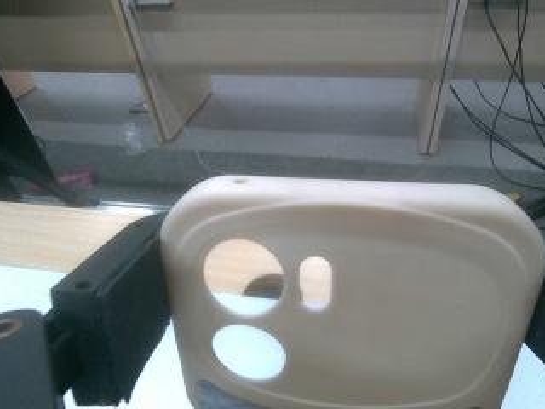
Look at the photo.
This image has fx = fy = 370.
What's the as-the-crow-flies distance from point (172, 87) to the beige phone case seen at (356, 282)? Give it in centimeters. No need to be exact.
It comes to 179 cm.
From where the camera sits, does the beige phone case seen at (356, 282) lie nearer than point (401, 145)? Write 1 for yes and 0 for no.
1
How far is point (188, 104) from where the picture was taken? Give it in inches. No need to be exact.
I'd say 74 in.
